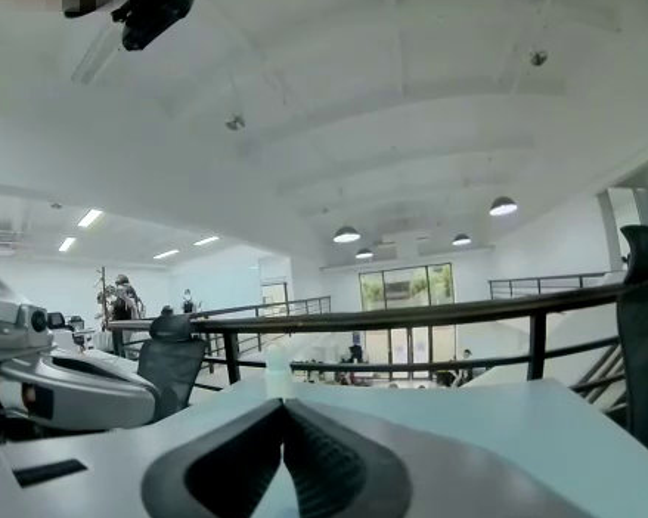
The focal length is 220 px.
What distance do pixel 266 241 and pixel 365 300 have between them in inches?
130.26

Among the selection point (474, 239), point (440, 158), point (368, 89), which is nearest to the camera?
point (368, 89)

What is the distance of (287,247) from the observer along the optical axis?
5.07m

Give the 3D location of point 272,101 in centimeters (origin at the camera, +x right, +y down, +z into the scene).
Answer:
(-59.9, -207.9, 258.8)

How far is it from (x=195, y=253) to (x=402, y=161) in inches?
205.78

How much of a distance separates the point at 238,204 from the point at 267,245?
107.3 cm

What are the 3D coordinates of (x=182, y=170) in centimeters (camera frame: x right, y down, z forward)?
(-183.4, -124.5, 254.4)

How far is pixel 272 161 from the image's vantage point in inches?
150.18

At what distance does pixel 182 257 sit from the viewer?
517.2 cm

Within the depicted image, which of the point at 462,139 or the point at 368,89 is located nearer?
the point at 368,89

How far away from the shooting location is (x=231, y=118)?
6.435 ft

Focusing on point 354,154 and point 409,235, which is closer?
point 354,154

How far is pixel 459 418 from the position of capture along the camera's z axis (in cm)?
45.3

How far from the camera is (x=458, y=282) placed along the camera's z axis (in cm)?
573.5

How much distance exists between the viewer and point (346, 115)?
3031mm

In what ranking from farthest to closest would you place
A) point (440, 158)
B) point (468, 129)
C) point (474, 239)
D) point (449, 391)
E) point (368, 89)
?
point (474, 239) > point (440, 158) > point (468, 129) > point (368, 89) > point (449, 391)

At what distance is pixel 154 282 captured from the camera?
14.853 ft

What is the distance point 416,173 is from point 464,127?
1321 millimetres

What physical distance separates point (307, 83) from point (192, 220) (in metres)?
2.31

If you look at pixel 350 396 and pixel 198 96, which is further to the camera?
pixel 198 96

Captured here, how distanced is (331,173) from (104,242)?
5373 mm

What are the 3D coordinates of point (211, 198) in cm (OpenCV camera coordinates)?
(-164.4, -94.9, 304.8)

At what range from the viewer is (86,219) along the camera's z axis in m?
2.49
